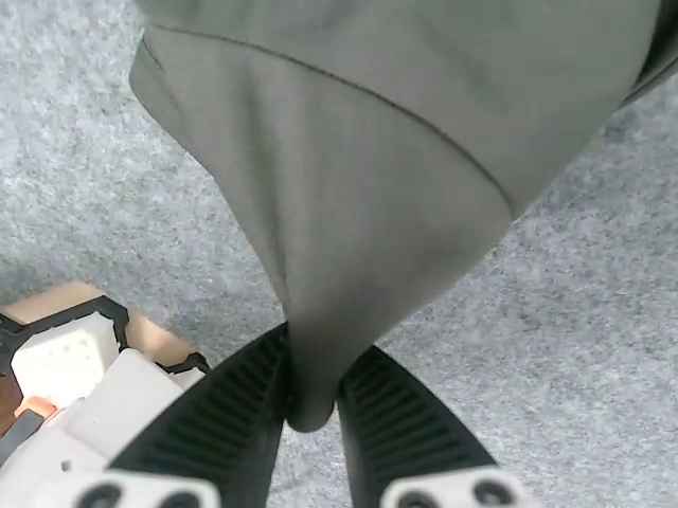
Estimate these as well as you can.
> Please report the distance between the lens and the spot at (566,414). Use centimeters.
23.2 cm
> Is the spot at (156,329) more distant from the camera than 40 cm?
No
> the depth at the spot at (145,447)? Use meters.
0.082 m
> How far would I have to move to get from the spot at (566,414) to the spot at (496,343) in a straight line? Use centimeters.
5.7 cm
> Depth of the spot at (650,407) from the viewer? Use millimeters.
223 mm
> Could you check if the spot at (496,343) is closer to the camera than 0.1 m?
No
